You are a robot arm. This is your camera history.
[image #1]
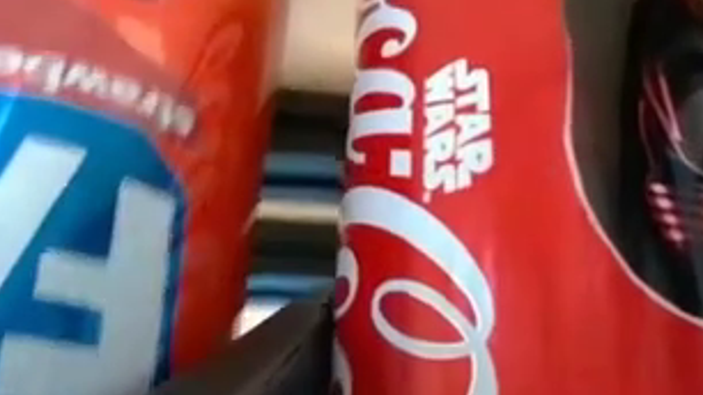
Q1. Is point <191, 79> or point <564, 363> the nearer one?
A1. point <564, 363>

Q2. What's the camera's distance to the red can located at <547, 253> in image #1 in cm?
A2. around 7.9 centimetres

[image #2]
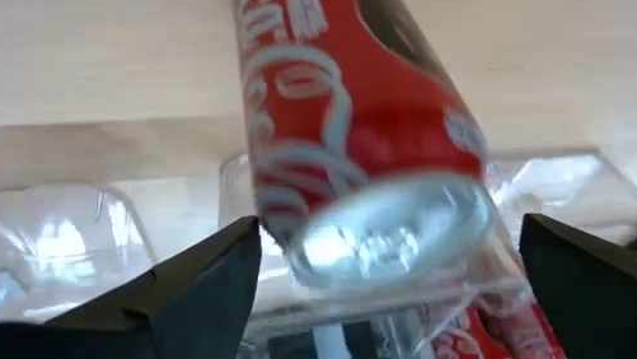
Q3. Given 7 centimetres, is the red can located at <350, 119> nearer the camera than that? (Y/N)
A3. N

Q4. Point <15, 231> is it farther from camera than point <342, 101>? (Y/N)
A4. Y

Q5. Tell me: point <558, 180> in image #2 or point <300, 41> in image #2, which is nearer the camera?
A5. point <300, 41> in image #2

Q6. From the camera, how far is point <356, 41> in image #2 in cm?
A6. around 11.1 centimetres

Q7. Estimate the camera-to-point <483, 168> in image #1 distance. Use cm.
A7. around 8.7 centimetres

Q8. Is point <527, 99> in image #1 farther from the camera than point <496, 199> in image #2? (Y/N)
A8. N

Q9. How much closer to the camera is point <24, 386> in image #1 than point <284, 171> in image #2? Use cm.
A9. 2.4 centimetres

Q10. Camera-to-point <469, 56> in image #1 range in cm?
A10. around 9.5 centimetres

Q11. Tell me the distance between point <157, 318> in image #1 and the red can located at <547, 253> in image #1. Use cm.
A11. around 4.5 centimetres

